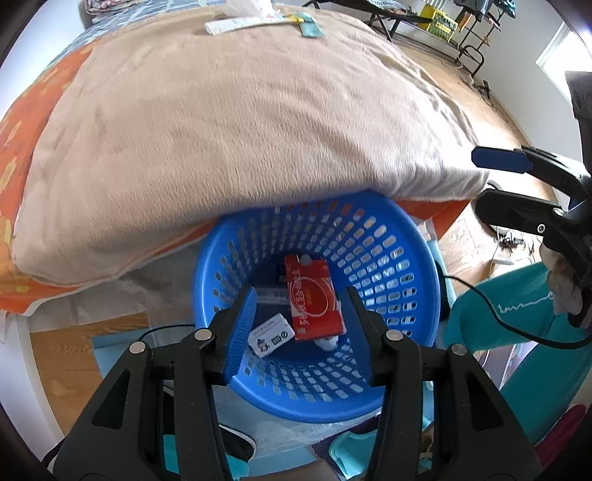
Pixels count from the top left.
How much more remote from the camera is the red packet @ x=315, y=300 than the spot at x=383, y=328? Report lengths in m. Around 0.273 meters.
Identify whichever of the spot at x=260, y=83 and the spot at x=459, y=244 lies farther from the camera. The spot at x=459, y=244.
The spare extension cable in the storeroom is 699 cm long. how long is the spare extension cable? 699 cm
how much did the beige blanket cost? Can't tell from the photo.
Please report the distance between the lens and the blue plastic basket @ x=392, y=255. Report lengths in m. Around 0.282 meters.
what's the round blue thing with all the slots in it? It's a plastic basket.
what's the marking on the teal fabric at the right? It has a thin white squiggly line on it.
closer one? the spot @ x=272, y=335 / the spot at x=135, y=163 The spot at x=135, y=163.
